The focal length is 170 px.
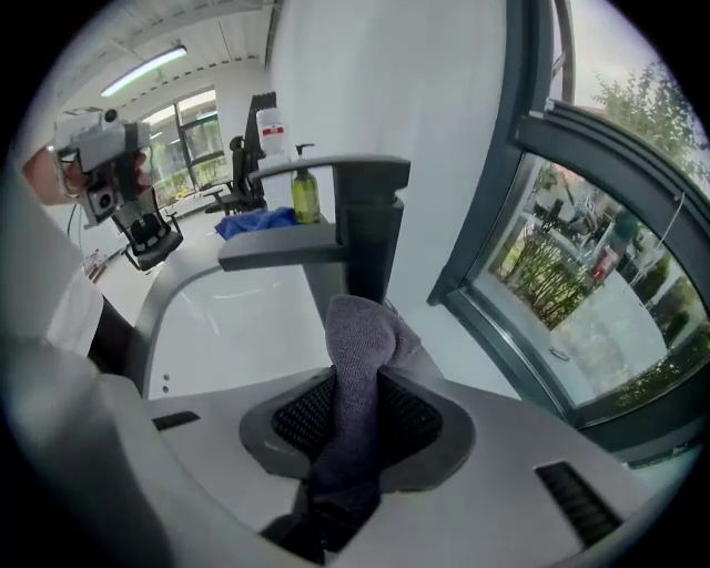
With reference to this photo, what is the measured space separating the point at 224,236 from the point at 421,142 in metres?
0.453

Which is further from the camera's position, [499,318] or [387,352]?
[499,318]

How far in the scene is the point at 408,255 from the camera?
0.409 metres

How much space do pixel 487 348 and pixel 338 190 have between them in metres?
0.684

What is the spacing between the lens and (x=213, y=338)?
20.3 cm

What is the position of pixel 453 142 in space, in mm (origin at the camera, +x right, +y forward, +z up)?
(171, 220, 258)

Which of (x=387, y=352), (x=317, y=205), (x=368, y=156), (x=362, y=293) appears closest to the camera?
(x=368, y=156)

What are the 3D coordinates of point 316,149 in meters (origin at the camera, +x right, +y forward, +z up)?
(-0.177, 0.601, 0.600)

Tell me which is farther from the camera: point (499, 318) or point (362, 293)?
point (499, 318)

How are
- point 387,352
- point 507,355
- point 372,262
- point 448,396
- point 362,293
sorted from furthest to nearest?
point 507,355 > point 362,293 > point 372,262 > point 387,352 > point 448,396

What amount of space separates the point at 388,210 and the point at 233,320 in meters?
0.269

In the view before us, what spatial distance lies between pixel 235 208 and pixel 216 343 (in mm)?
2204

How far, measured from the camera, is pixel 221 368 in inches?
7.02

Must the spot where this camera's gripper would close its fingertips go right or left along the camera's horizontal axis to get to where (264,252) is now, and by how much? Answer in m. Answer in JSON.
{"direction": "left", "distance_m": 0.062}

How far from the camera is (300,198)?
33.9 cm

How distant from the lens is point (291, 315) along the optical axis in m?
0.235

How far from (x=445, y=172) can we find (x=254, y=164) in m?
2.260

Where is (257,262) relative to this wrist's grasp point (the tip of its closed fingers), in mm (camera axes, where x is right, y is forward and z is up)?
(-69, 10, 72)

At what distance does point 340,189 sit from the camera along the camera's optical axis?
3.54 inches

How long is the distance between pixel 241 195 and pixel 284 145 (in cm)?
83.0

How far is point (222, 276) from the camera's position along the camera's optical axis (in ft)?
0.935

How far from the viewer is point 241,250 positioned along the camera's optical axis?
117mm

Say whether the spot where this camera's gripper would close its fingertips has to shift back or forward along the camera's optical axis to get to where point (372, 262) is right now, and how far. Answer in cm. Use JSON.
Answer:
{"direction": "forward", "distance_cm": 2.2}

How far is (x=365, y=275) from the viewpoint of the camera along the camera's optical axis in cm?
13.8

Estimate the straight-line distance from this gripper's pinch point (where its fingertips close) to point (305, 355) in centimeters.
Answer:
11.2

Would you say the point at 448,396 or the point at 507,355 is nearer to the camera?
the point at 448,396

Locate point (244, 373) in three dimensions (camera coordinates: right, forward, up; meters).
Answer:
(-0.147, 0.180, -0.113)
